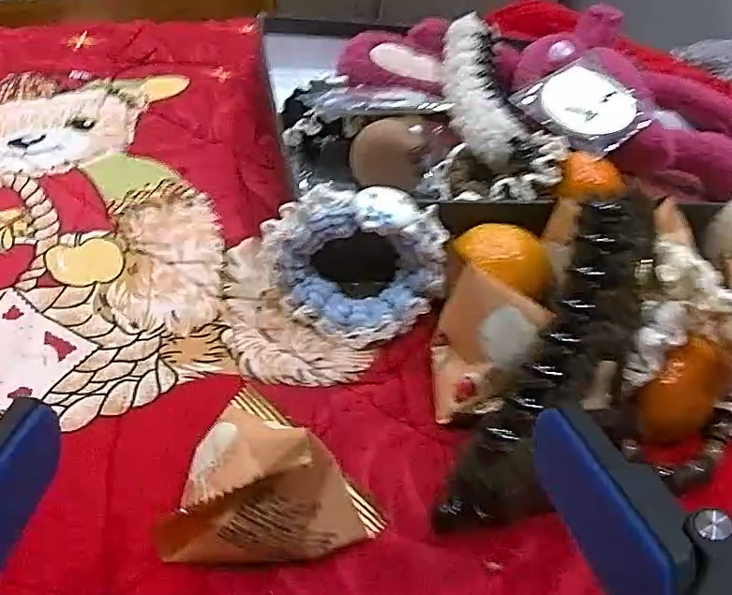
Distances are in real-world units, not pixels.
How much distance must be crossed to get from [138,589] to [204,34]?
0.400 meters

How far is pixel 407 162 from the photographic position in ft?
0.800

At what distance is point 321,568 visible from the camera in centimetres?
14.5

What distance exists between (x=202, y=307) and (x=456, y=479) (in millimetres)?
110

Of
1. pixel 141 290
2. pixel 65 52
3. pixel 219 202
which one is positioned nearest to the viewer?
pixel 141 290

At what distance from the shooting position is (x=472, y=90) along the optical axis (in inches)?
11.04

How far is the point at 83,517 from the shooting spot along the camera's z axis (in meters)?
0.139

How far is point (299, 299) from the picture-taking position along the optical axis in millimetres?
206

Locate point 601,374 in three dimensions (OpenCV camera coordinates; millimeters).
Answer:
(72, 25, 166)

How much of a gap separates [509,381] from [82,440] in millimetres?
135

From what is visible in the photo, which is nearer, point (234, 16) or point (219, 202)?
point (219, 202)

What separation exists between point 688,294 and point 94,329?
0.205 metres

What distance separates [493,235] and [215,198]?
12.7cm

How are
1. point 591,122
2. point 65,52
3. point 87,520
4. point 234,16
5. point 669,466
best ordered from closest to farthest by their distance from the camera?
point 87,520
point 669,466
point 591,122
point 65,52
point 234,16

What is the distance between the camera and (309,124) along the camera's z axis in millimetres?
267

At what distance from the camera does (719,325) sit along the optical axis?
166 mm

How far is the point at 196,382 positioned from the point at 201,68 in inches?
10.17

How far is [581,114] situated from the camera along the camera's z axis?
276mm

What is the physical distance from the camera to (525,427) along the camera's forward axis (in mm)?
156

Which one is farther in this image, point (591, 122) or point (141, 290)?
point (591, 122)

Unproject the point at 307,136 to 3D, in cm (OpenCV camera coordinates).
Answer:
(-2.8, -7.9, 27.5)

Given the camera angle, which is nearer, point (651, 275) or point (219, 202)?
point (651, 275)

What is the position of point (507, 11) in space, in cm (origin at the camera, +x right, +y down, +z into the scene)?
(15.3, -28.6, 52.6)
